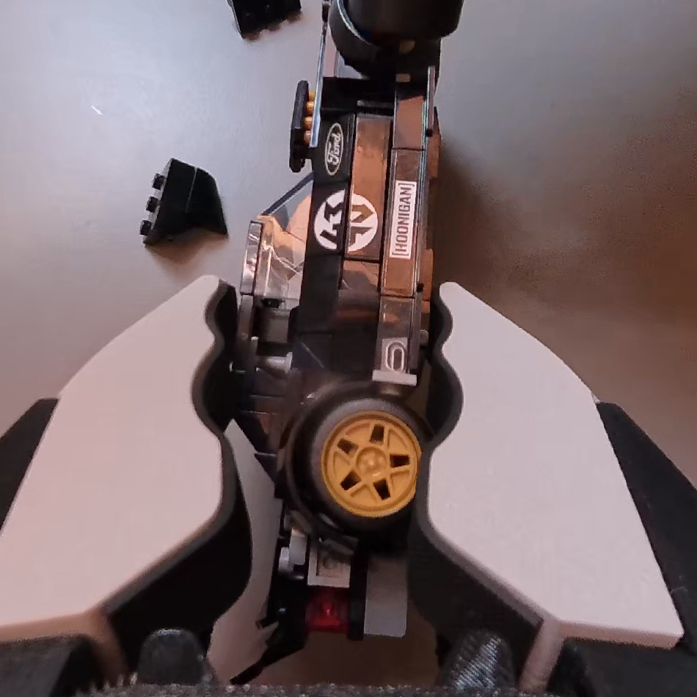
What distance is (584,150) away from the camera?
208mm

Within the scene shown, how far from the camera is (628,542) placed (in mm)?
72

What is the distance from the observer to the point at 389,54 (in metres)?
0.12

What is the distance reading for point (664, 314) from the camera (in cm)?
19.9

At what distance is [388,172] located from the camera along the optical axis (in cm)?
12.3

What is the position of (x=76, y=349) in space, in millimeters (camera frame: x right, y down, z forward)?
(-84, 0, 180)

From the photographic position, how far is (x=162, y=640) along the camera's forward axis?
59 mm

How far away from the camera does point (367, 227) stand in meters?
0.12

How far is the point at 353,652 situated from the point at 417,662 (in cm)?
1.9

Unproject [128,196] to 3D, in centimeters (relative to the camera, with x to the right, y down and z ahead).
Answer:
(-7.2, -5.0, 19.0)

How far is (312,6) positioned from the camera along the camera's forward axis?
21.0 cm

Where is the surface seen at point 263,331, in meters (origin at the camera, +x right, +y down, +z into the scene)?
(-0.018, -0.004, 0.126)

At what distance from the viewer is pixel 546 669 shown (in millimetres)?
65
